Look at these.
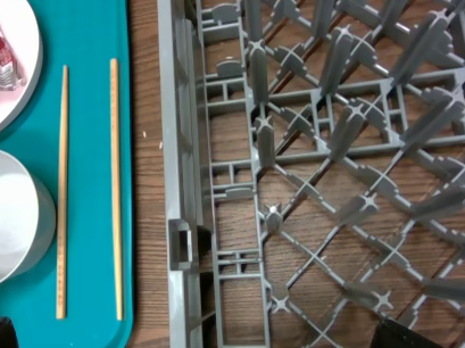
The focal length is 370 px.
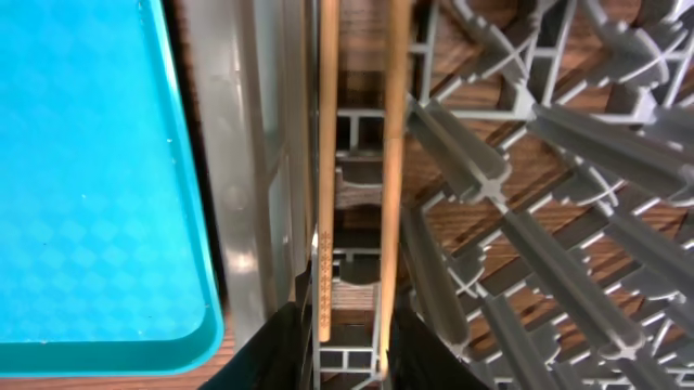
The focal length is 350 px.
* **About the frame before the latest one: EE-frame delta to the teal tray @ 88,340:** 9 cm to the left, 17 cm down and 17 cm forward
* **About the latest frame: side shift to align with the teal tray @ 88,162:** 13 cm to the left
